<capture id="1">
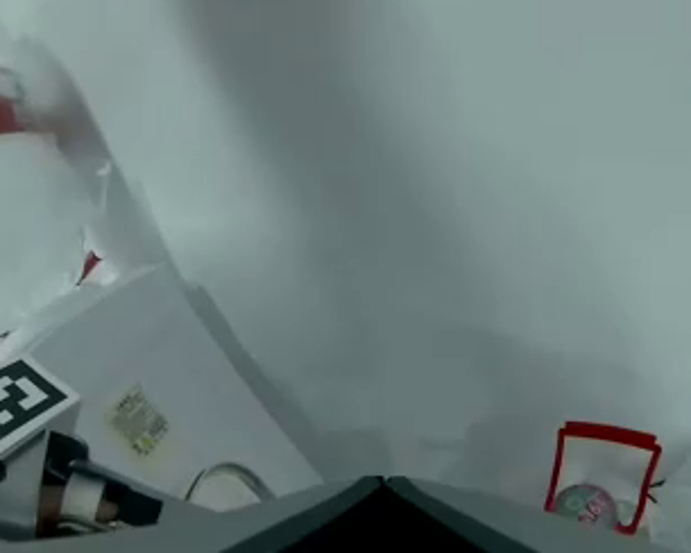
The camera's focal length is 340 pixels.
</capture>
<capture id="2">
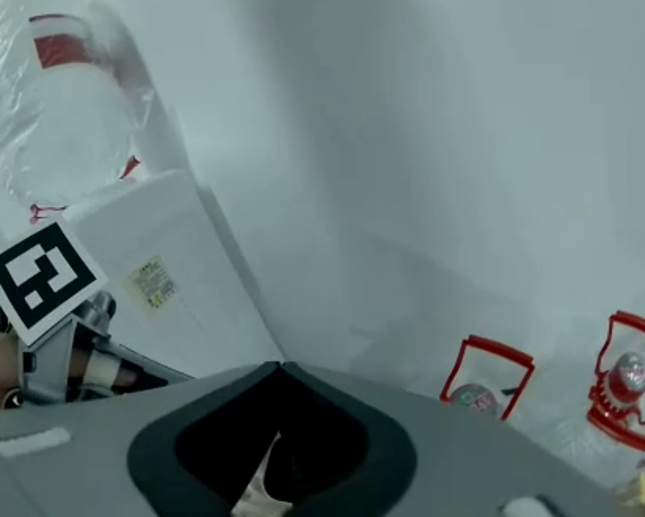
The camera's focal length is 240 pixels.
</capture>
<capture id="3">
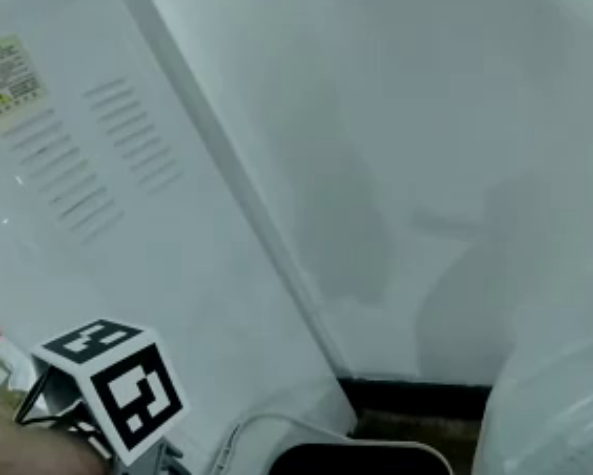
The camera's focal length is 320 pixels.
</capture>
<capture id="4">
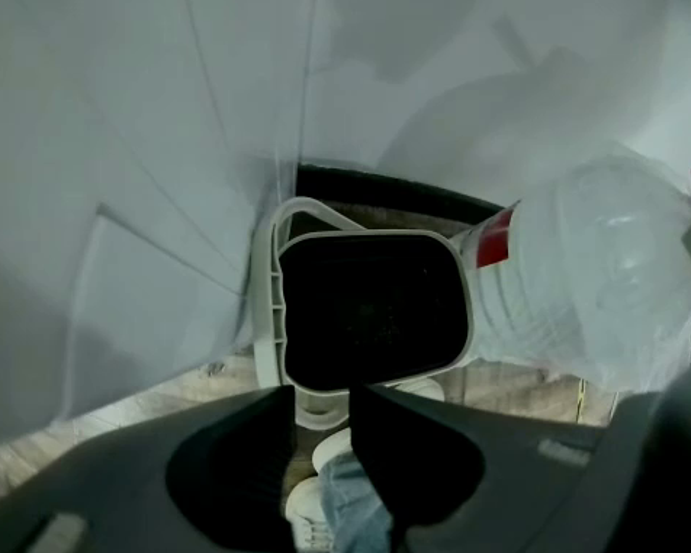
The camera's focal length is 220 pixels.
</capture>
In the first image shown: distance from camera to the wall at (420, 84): 31 cm
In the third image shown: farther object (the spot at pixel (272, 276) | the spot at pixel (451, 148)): the spot at pixel (272, 276)
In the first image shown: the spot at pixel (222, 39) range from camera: 33 cm
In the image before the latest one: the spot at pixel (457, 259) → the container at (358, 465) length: 29 cm
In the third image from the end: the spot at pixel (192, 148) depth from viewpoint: 35 cm
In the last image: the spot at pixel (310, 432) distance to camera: 38 cm
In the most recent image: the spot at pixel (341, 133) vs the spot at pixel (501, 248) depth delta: 4 cm
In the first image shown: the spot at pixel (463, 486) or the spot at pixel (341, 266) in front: the spot at pixel (341, 266)
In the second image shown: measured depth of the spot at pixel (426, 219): 34 cm
